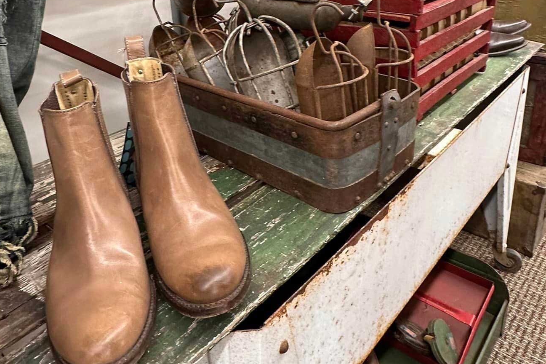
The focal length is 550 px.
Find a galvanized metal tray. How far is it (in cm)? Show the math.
Location: (305, 143)
Edge pixels: (190, 125), (411, 156)
Apparent size = √((411 - 190)² + (156 - 125)²) = 223 px
True size ≈ 25.1 cm
Distance = focal length · true size / apparent size = 550 · 25.1 / 223 = 61.9 cm
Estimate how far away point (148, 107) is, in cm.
55.2
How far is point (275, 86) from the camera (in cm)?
67.6
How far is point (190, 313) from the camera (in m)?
0.48
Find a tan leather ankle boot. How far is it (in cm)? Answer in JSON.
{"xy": [91, 245], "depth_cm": 49.3}
